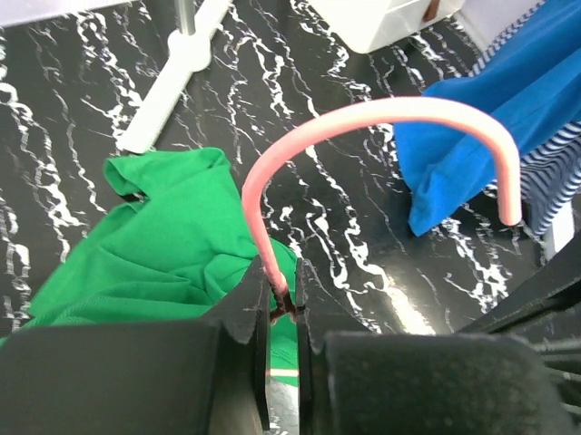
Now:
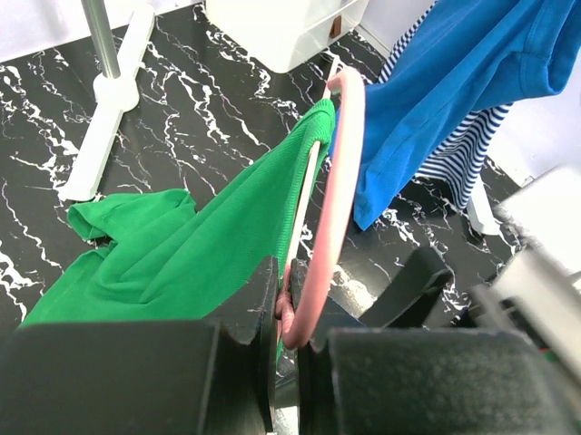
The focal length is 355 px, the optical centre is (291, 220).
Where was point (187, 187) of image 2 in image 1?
[240, 157]
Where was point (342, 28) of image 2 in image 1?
[438, 12]
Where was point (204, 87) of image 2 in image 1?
[277, 57]
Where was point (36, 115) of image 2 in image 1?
[112, 64]
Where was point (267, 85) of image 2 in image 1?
[343, 64]
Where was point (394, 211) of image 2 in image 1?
[456, 222]
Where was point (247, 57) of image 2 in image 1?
[328, 32]
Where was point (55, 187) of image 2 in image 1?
[116, 135]
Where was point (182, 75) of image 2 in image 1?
[258, 42]
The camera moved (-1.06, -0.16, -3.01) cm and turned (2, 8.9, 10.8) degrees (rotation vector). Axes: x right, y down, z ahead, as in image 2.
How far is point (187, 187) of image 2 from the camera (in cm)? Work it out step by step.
Same point in image 1: (240, 157)
Lens distortion: small
With the camera's turn undone = (240, 157) rotated by (-2, -8.9, -10.8) degrees = (172, 184)
Disparity in x = 172 - 187 = -15 px
Pixels from centre = 172 - 291 = -119 px
Depth = (focal length × move right - pixels from centre × move ahead) / disparity = (355 × (-1.06) - (-119) × (-3.01)) / (-15) = (-376.3 - 358.19) / (-15) = -734.49 / (-15) = 49.0 cm
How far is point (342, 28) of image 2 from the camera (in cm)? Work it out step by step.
Same point in image 1: (438, 12)
Lens distortion: small
With the camera's turn undone = (438, 12) rotated by (-2, -8.9, -10.8) degrees = (338, 19)
Disparity in y = 19 - 28 = -9 px, too small to triangulate
Depth ≈ 66.9 cm
